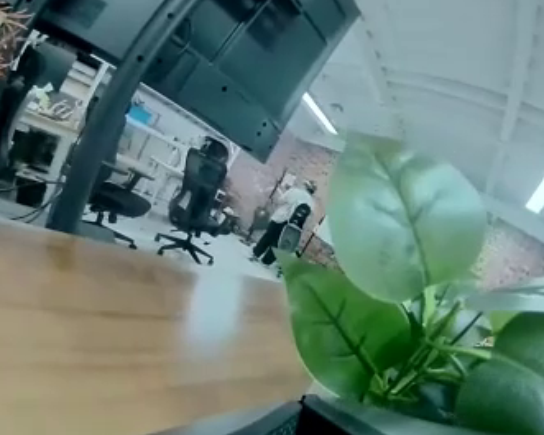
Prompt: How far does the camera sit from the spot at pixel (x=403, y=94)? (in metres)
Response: I'd say 2.662 m.

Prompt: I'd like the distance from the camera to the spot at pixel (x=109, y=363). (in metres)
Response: Approximately 0.137 m.

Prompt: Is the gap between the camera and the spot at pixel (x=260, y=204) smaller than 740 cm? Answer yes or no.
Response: Yes.

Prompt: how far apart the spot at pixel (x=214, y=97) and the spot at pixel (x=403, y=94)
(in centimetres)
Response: That's roughly 289.6 cm.

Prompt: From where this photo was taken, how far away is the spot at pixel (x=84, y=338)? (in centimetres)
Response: About 14.6 cm.

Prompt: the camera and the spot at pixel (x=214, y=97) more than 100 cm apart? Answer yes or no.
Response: No.

